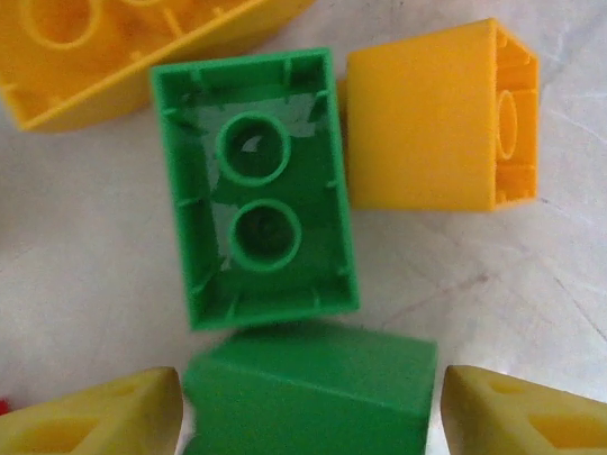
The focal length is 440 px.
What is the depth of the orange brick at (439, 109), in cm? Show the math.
Physical size: about 3.1 cm
Edges: (439, 32), (439, 210)
Size in pixels = 210 - 32 = 178 px
Distance from the camera = focal length * physical size / size in pixels = 440 * 3.1 / 178 = 7.7 cm
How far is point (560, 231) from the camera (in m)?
0.11
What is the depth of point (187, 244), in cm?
8.0
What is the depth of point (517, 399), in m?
0.07
